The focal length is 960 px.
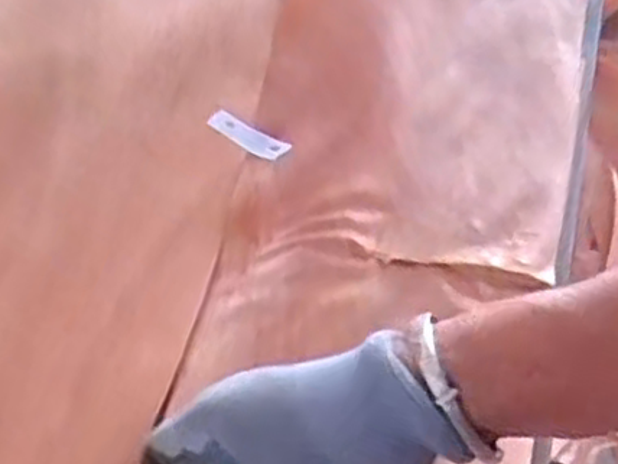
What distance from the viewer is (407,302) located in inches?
18.22

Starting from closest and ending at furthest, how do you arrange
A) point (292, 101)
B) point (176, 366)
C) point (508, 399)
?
point (508, 399) < point (176, 366) < point (292, 101)

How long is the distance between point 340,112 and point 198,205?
0.302 ft

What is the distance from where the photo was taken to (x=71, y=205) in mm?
479

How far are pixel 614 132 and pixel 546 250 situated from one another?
1.15 meters

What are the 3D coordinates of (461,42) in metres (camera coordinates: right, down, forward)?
(0.089, -0.111, 0.569)

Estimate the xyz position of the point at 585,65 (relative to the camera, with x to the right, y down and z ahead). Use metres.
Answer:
(0.165, -0.099, 0.586)

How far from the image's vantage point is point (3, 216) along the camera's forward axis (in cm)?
46.9

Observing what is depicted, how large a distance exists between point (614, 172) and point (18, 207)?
1.24 m

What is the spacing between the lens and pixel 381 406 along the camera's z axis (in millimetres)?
330

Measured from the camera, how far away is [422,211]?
1.610 feet

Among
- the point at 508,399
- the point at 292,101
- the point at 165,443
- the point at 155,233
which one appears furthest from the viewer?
the point at 292,101

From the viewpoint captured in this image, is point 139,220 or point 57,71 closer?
point 139,220

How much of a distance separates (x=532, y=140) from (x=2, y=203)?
11.21 inches

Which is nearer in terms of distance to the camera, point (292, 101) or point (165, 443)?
point (165, 443)

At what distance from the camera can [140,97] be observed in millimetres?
531

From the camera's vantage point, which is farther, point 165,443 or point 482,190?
point 482,190

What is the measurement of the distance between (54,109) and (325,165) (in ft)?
0.50

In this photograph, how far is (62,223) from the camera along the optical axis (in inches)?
18.58

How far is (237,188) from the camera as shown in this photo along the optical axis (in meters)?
0.50

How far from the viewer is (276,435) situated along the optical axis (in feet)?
1.12

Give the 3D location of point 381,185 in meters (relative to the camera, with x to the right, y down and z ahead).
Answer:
(0.037, -0.023, 0.490)

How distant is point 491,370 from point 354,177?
0.18 m
